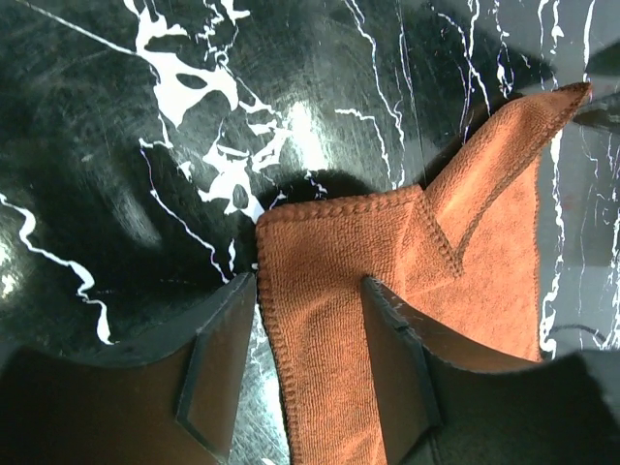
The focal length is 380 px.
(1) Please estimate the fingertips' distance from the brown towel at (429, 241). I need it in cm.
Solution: About 6.9 cm
